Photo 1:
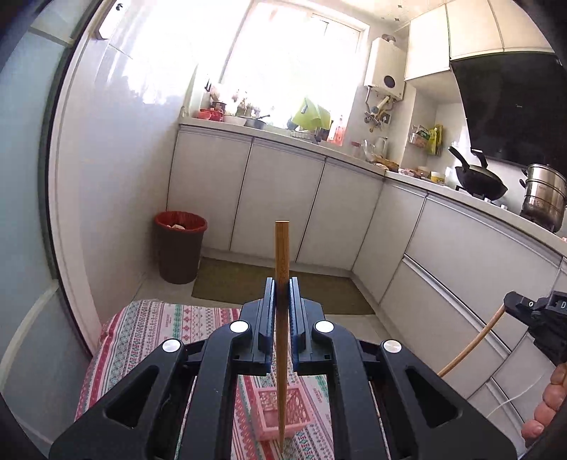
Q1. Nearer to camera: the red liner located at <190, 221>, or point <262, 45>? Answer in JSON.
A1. {"estimate": "red liner located at <190, 221>"}

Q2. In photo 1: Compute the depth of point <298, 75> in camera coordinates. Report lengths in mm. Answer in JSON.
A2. {"estimate_mm": 1454}

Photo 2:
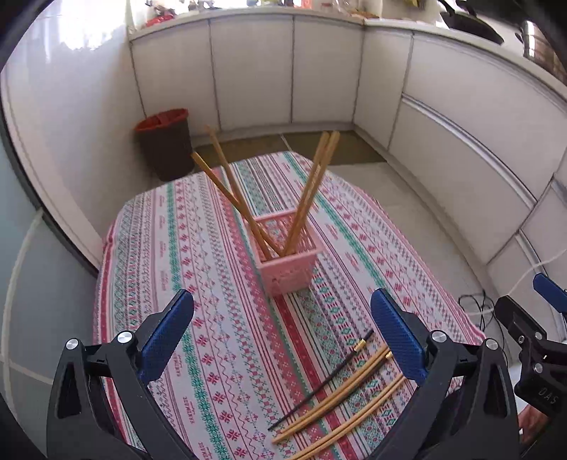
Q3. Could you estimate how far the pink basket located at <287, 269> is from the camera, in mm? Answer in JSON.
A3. {"estimate_mm": 254}

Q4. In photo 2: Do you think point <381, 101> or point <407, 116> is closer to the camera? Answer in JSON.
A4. {"estimate": "point <407, 116>"}

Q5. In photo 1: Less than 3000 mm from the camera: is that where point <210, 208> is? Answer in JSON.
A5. {"estimate": true}

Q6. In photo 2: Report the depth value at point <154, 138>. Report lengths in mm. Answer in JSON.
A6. {"estimate_mm": 740}

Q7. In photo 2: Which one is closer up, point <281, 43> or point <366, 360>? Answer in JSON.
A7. {"estimate": "point <366, 360>"}

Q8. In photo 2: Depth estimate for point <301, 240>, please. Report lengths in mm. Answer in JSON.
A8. {"estimate_mm": 284}

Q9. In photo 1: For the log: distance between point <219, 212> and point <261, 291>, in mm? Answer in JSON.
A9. {"estimate_mm": 473}

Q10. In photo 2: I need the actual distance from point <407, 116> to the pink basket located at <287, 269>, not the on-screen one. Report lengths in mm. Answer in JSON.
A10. {"estimate_mm": 926}

